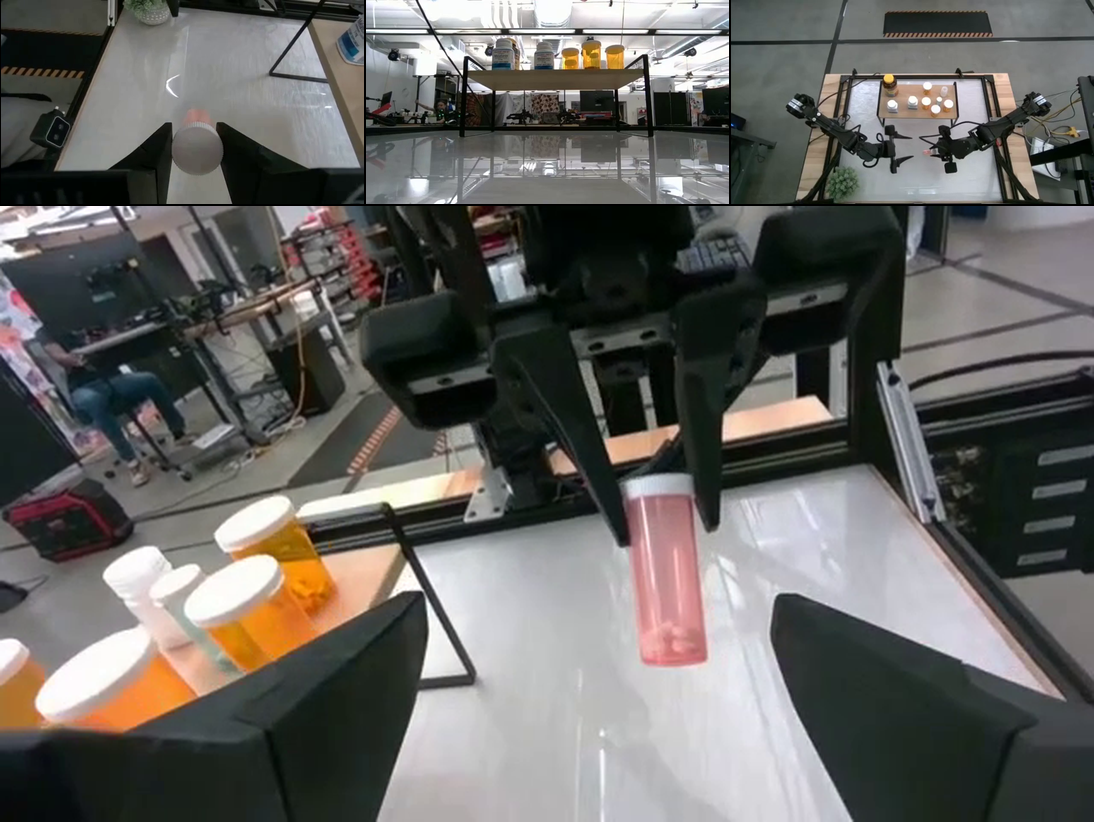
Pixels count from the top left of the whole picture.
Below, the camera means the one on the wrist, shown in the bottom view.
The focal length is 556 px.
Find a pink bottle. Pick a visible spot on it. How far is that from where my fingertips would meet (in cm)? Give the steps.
Where the fingertips would meet: pixel (603, 615), depth ≈ 11.0 cm
Pink bottle: pixel (666, 592), depth ≈ 18.1 cm
Ahead = object depth - fingertip depth = 18.1 - 11.0 = 7.1 cm
Right of the fingertips ≈ 2.7 cm
Down from the fingertips ≈ 0.5 cm
Distance = √(ahead² + right² + down²) = √(7.1² + 2.7² + 0.5²) = 7.6 cm
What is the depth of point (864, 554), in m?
0.470
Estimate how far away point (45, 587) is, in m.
2.983
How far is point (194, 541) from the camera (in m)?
2.906
